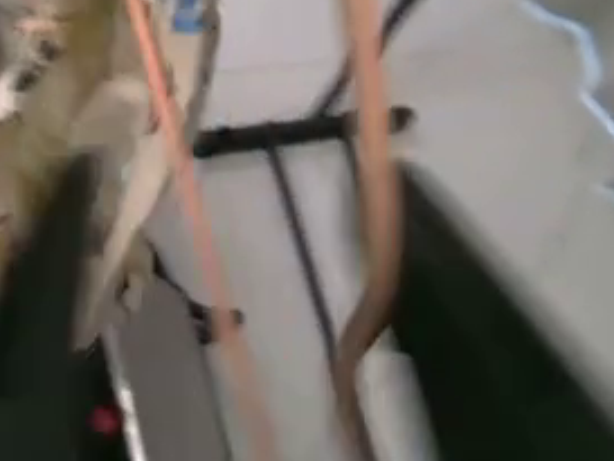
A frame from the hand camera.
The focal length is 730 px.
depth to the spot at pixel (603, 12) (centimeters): 147.3
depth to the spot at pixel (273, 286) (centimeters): 113.1
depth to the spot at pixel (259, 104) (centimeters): 122.7
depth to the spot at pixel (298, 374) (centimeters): 110.1
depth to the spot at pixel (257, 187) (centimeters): 117.5
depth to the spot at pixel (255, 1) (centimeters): 129.4
